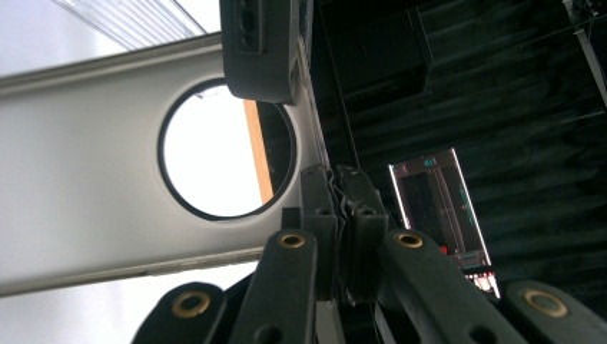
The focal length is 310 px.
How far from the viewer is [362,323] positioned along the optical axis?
6.332 feet

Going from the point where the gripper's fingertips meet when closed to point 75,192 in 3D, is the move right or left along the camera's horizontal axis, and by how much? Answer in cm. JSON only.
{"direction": "left", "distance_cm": 8.1}

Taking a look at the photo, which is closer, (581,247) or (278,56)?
(278,56)

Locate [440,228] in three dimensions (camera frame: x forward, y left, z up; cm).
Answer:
(157.6, -69.8, -28.8)

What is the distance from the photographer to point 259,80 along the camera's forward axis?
0.103 m

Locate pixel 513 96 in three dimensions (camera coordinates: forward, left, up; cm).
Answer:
(215.2, -146.6, 52.3)

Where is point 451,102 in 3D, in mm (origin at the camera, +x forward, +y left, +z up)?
(2154, -1034, 482)

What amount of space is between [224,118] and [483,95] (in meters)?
2.264

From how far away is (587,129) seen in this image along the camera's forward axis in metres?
2.030

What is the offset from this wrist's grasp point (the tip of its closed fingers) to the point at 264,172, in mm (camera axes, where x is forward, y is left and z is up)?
(447, 78, 5)

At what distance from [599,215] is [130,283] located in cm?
262.8

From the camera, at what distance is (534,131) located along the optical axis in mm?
2091

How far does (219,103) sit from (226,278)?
8.90 inches

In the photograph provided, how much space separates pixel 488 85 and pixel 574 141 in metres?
0.646

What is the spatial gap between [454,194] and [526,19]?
1.591 meters

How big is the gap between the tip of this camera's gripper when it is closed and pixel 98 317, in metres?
0.187

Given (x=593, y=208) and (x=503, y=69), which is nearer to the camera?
(x=593, y=208)

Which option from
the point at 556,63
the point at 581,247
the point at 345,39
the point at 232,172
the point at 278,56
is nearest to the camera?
the point at 278,56

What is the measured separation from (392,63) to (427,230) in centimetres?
89.0

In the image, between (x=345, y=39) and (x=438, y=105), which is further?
(x=438, y=105)

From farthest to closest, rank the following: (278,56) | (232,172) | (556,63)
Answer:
(556,63) → (232,172) → (278,56)

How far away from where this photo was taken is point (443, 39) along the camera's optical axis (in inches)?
90.38

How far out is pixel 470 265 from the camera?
151.1 centimetres

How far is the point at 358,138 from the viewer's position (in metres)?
2.165

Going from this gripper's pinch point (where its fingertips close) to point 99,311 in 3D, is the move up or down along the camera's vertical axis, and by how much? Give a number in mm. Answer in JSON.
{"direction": "down", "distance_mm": 84}

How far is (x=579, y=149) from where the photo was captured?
2.021 metres

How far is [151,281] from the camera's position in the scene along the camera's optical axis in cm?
24.4
